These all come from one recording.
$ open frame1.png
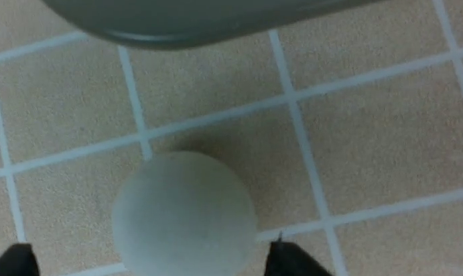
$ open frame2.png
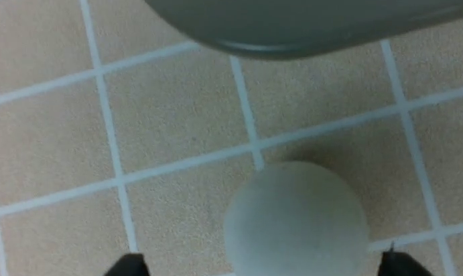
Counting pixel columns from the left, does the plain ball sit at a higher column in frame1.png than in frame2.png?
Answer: no
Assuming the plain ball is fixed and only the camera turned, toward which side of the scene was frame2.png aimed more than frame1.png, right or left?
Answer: left
